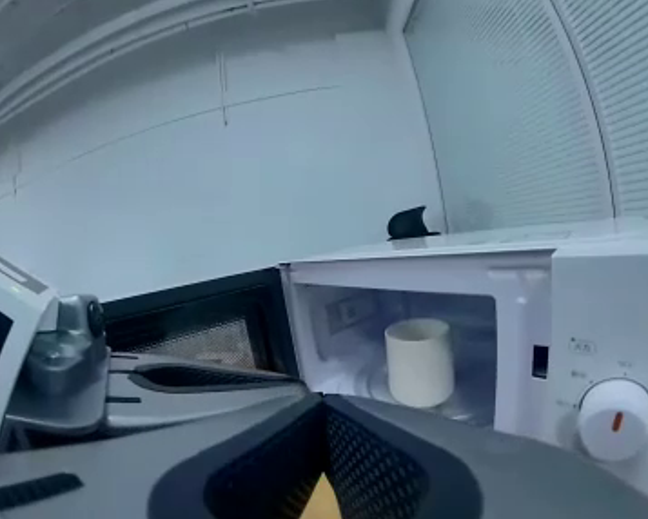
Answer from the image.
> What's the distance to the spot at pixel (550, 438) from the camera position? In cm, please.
12.3 cm.
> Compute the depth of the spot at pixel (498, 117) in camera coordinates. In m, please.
1.000 m.
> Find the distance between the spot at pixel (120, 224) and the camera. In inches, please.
79.5 in.
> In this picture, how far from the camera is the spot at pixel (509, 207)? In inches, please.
42.2 in.
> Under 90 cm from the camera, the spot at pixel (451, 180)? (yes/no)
No.
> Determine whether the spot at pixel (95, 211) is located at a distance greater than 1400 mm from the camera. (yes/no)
Yes.
